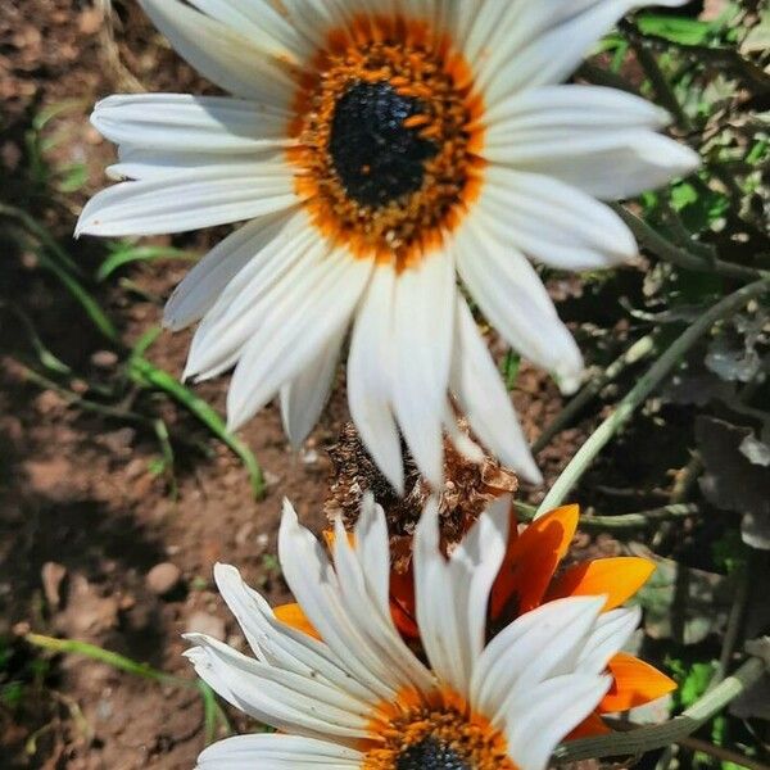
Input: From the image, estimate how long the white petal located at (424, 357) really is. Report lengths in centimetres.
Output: 2.9 centimeters
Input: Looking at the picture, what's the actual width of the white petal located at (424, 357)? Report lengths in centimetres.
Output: 0.7 centimeters
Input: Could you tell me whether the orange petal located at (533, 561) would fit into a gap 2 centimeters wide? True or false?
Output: true
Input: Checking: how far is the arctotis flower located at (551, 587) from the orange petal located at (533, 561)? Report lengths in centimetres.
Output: 0.6 centimeters
